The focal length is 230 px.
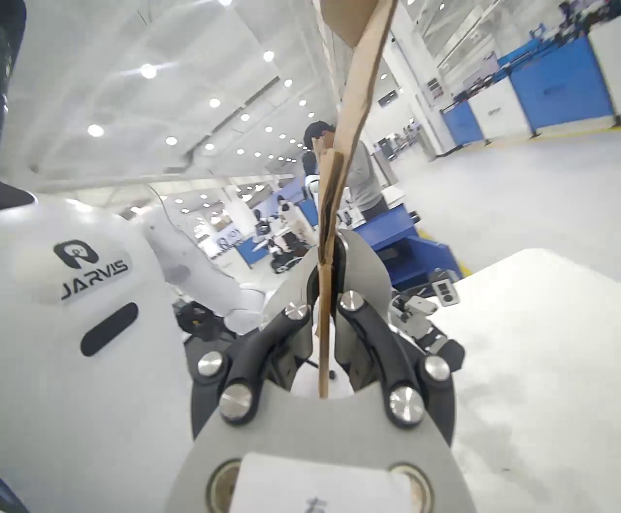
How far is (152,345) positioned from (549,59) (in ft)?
15.179

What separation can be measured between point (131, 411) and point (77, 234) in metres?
0.181

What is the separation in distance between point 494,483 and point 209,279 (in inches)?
23.96

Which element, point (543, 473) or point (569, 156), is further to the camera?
point (569, 156)

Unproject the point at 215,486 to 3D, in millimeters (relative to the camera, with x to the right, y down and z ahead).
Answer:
(-24, 55, 47)

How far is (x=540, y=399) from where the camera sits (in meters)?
0.361

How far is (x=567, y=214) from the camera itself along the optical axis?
1747 mm

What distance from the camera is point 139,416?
0.213m

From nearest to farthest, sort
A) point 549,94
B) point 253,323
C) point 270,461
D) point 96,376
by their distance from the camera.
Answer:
point 270,461, point 96,376, point 253,323, point 549,94

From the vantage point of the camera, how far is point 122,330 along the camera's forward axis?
8.77 inches

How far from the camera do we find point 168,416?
9.48 inches

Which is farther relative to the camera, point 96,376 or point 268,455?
point 96,376

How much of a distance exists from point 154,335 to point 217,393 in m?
0.264

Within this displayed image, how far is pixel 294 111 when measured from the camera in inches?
240.10

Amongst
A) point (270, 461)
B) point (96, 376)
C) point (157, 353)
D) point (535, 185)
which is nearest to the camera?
point (270, 461)

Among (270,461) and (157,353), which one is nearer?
(270,461)

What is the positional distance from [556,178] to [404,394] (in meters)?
3.334

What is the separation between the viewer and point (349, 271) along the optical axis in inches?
4.13

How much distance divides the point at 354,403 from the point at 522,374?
53.9 cm

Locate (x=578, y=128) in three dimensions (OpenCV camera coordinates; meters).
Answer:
(3.389, -1.503, 2.882)

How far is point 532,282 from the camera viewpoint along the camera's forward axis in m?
0.575

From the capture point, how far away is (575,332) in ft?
1.361

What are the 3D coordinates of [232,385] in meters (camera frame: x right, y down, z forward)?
(-0.025, 0.040, 0.062)
